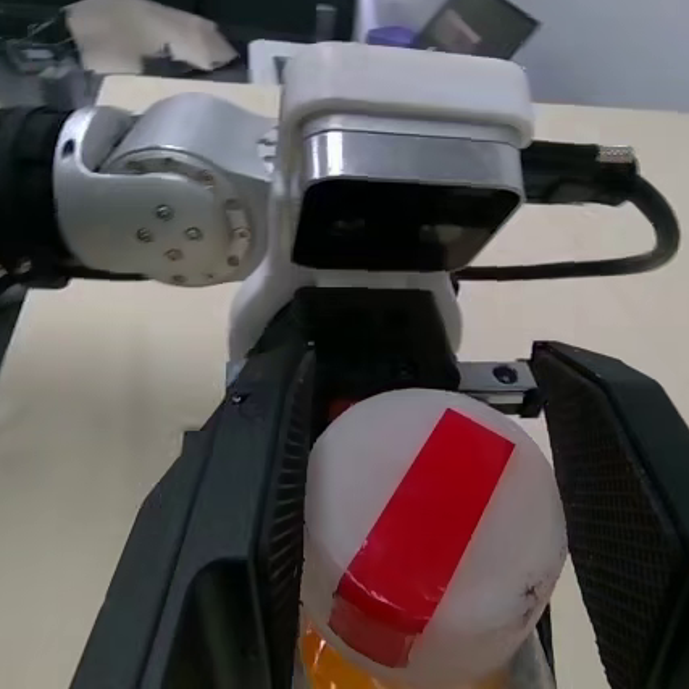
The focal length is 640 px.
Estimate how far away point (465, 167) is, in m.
0.110
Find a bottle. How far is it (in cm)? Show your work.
Position in the image: (434, 544)
Edges: (305, 536), (565, 544)
Size in pixels = sqrt((565 - 305)^2 + (544 - 536)^2) = 260 px
Actual size ≈ 3.4 cm
Depth = focal length * actual size / size in pixels = 640 * 3.4 / 260 = 8.4 cm
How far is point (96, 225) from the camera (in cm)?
20.7
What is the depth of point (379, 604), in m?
0.077
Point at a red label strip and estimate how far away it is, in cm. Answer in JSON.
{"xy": [394, 583], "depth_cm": 7.9}
